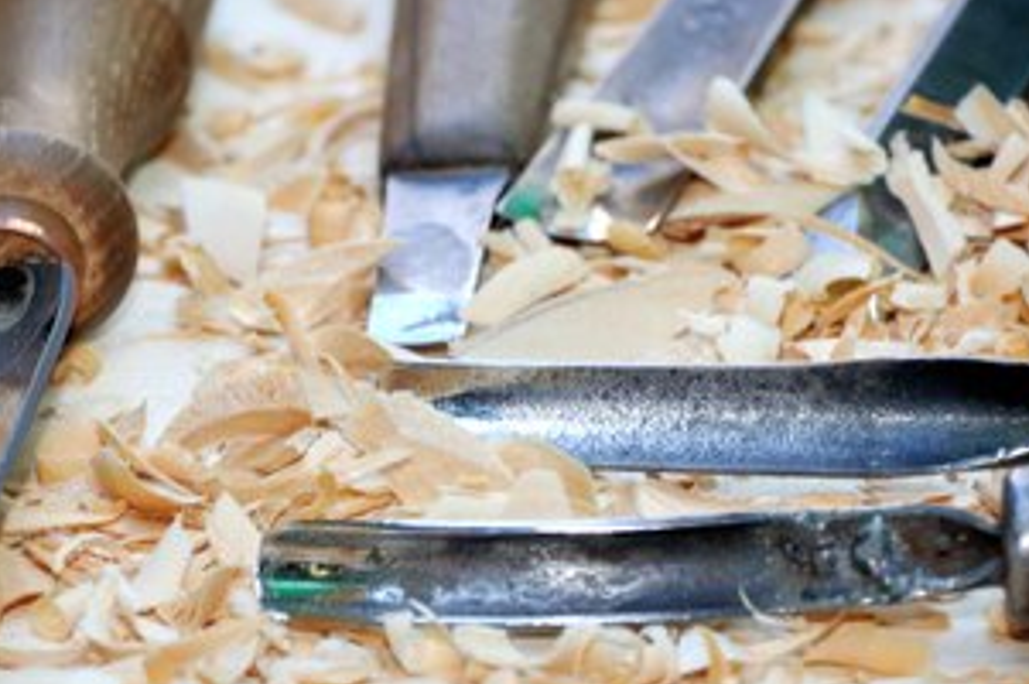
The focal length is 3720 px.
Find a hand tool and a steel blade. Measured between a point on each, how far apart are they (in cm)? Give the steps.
Hand tool: pixel (29, 182), depth ≈ 67.8 cm
Steel blade: pixel (630, 569), depth ≈ 62.8 cm
Gap across the image ≈ 12.5 cm
Depth gap = 67.8 − 62.8 = 5.0 cm
Straight-line distance = √(gap across the image² + depth gap²) = √(12.5² + 5.0²) = 13.5 cm
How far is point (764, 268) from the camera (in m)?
0.716
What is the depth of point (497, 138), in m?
0.732
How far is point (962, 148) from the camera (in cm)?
73.7
